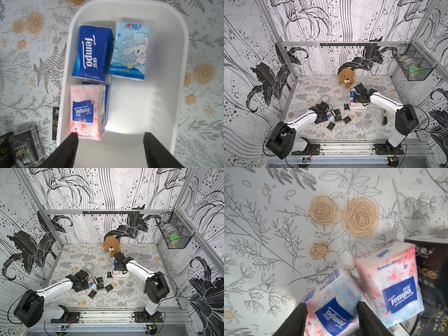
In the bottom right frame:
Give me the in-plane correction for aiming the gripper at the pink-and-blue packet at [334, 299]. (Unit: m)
right: 0.003 m, up: 0.013 m

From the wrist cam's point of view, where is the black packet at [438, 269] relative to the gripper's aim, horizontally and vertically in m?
right: 0.090 m, up: 0.040 m

